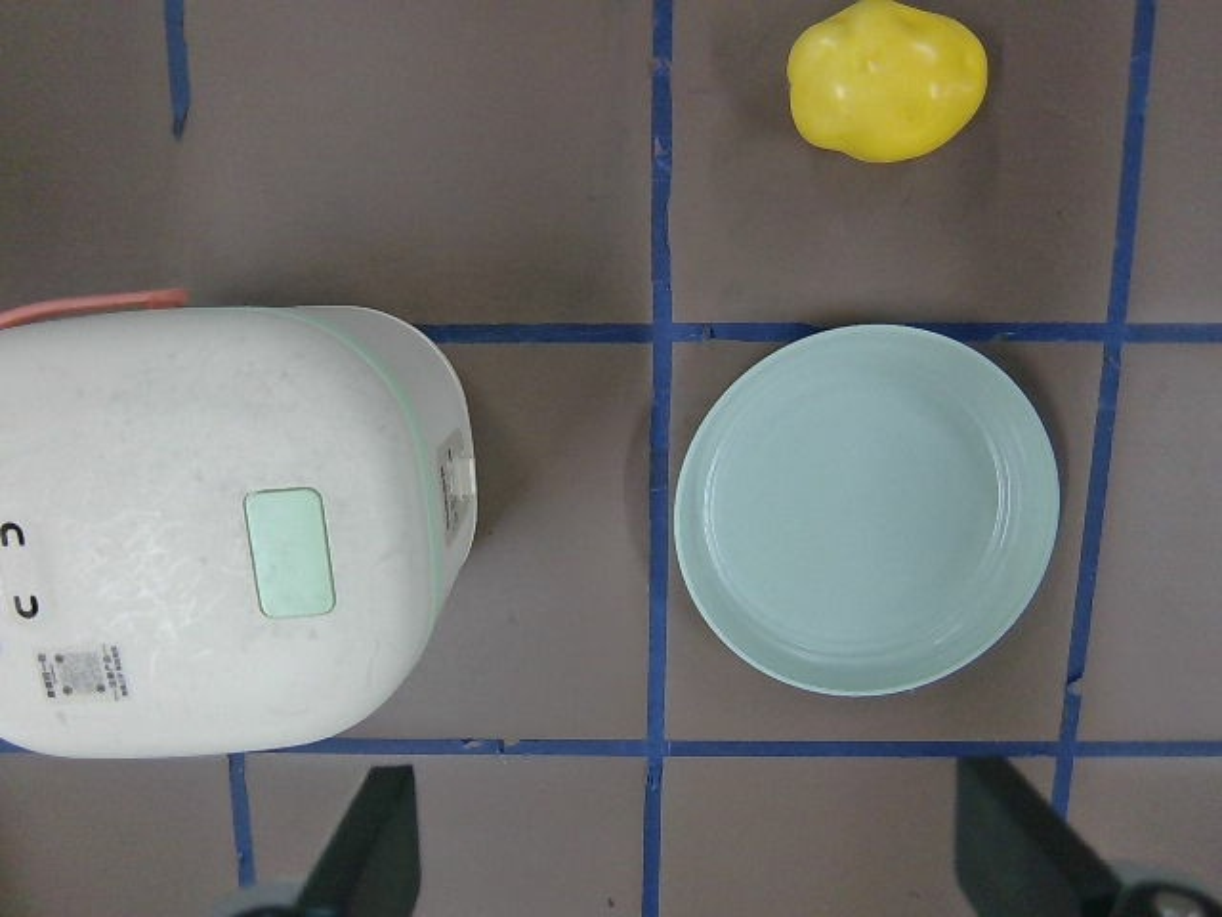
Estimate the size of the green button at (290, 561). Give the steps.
Physical span ≈ 4.5 cm
Opposite edges: (281, 490), (298, 615)
Span in pixels = sqrt((298 - 281)^2 + (615 - 490)^2) = 126 px
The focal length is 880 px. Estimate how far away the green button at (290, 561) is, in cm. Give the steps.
Distance = focal length * physical span / span in pixels = 880 * 4.5 / 126 = 31.4 cm
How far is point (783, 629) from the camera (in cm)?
49.6
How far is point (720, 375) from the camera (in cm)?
47.8
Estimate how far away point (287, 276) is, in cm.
46.8
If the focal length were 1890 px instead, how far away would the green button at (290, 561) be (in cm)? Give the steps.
Distance = focal length * physical span / span in pixels = 1890 * 4.5 / 126 = 67.5 cm
